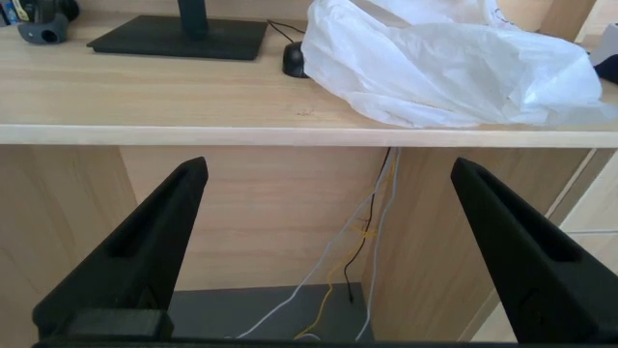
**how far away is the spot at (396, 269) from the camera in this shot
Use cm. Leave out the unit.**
88.8

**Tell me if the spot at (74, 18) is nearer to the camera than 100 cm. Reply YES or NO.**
YES

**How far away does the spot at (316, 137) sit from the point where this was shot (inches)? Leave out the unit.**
11.8

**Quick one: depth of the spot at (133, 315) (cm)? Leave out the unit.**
6.4

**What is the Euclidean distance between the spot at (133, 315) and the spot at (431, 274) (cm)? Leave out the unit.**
73.8

